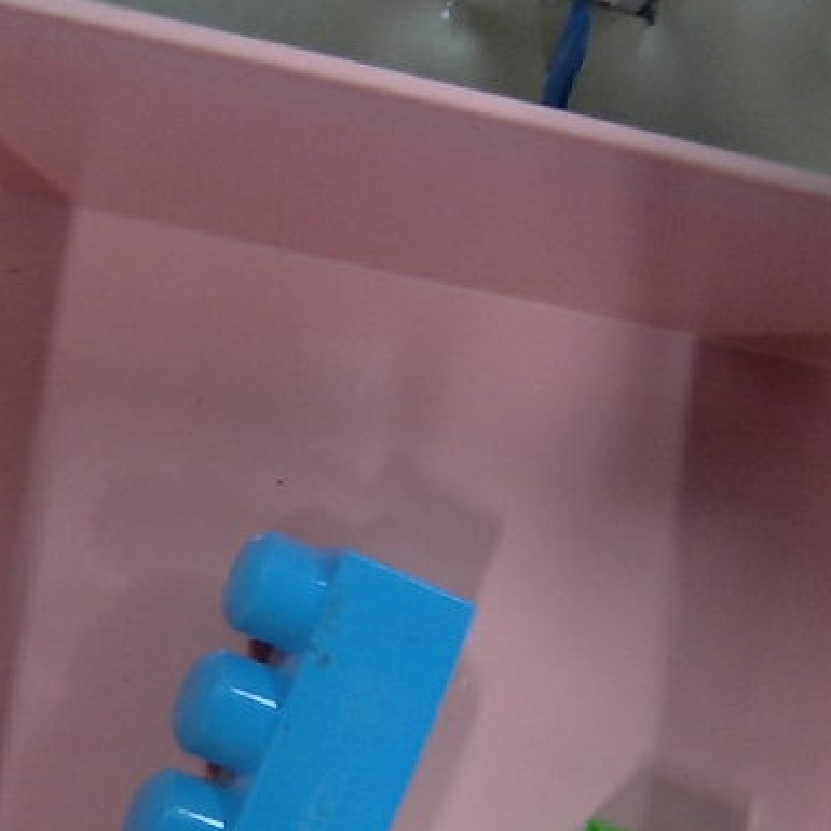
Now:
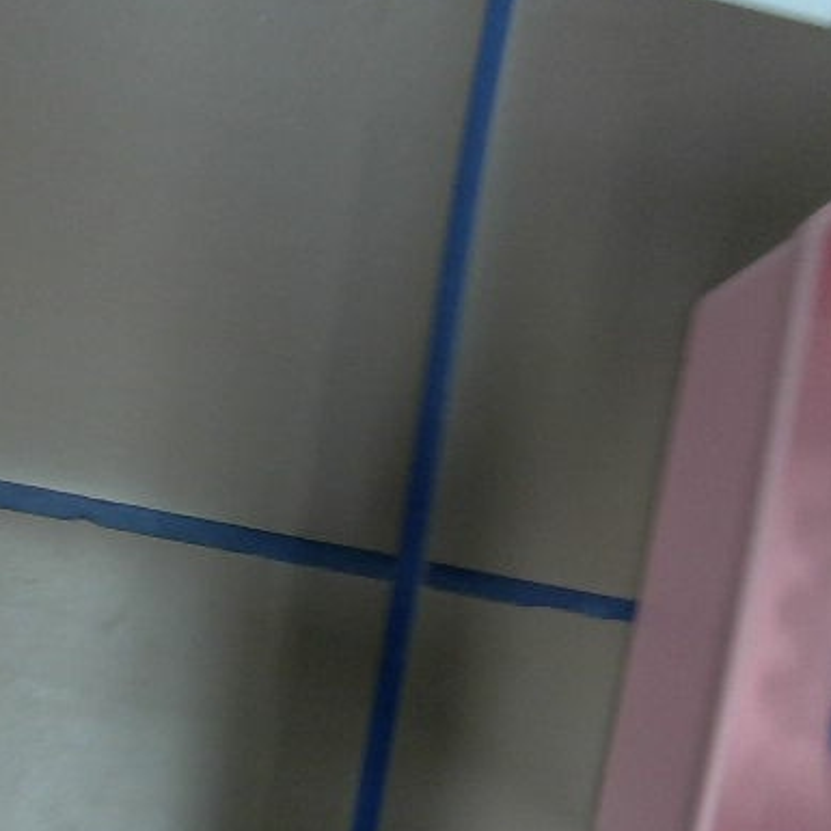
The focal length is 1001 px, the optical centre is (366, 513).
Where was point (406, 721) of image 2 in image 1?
out of view
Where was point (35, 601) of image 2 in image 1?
out of view
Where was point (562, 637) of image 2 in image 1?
out of view
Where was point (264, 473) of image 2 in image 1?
out of view
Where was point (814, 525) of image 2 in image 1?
[161, 515]
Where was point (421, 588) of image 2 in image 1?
out of view
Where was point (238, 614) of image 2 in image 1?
out of view
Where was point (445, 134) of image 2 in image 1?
out of view
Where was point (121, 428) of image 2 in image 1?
out of view
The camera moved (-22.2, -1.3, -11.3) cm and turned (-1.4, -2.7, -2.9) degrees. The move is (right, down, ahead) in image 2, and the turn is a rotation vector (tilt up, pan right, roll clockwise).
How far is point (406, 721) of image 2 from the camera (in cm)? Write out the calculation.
In image 1: out of view, so can't triangulate
Depth ≈ 39.0 cm
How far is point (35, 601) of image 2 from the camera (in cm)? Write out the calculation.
In image 1: out of view, so can't triangulate
Depth ≈ 37.6 cm
